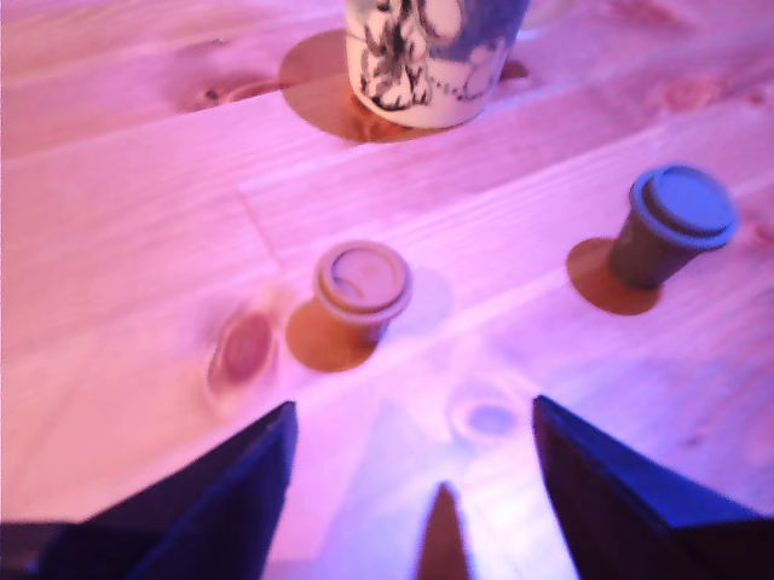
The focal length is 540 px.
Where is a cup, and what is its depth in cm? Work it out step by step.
Position in the image: (426, 59)
Endpoints: (347, 64), (503, 64)
Size in pixels = 503 - 347 = 156 px
Actual size: about 6.9 cm
Distance from the camera = focal length * actual size / size in pixels = 540 * 6.9 / 156 = 23.9 cm
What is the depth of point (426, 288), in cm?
20.6
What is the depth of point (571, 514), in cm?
10.4
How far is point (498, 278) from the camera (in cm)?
21.2
